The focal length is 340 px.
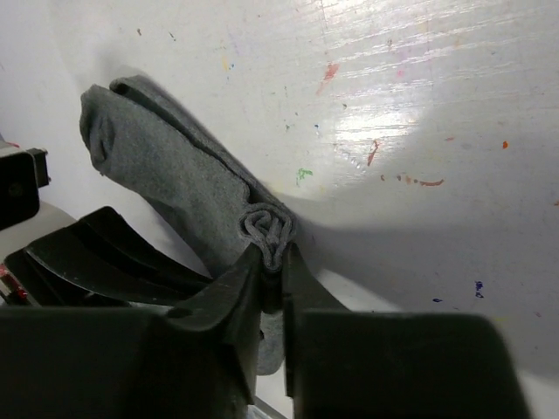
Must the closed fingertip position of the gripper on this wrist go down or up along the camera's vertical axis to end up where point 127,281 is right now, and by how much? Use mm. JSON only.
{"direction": "down", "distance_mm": 19}

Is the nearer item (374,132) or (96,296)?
(374,132)

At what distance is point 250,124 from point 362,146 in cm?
5.0

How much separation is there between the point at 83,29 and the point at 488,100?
0.206 metres

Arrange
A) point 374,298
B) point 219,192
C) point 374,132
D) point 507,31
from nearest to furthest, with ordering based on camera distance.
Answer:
point 507,31
point 374,132
point 374,298
point 219,192

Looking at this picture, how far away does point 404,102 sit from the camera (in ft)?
0.298

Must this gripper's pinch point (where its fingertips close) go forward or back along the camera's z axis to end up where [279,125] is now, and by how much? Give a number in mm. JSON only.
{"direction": "back", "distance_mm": 24}

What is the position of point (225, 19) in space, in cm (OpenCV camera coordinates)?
(-2.1, -6.5, 11.8)

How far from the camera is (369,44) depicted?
90 millimetres

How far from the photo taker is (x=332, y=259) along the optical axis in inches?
5.55

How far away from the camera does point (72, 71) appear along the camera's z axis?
22.3 centimetres

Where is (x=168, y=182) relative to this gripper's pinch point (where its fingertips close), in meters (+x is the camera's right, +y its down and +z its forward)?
(-0.058, -0.032, 0.033)

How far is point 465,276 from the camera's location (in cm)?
10.4

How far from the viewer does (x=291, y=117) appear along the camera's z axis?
119 millimetres

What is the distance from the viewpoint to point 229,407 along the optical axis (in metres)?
0.073

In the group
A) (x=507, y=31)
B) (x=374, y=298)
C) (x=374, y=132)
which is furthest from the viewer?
(x=374, y=298)

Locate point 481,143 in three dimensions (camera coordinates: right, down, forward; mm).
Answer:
(48, -16, 83)

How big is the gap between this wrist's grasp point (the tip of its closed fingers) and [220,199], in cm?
3.6

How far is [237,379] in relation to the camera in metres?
0.069

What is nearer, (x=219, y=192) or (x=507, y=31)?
(x=507, y=31)

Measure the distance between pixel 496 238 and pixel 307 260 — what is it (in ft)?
0.259

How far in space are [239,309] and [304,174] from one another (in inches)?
2.51

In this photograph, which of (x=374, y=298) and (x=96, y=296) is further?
(x=96, y=296)

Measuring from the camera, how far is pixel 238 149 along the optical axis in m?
0.147

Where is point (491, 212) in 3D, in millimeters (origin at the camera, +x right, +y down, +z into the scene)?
(54, 1, 90)

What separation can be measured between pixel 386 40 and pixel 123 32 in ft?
0.443

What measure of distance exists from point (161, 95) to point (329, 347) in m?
0.164
